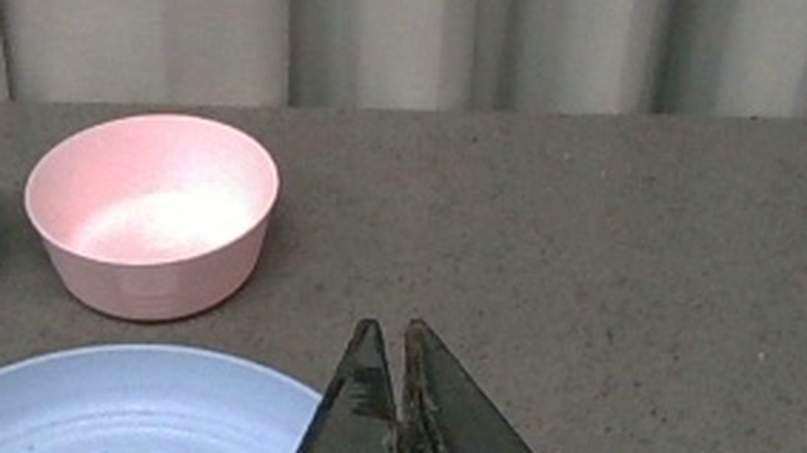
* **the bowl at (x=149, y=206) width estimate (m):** 0.112
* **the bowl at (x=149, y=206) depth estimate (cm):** 58.5
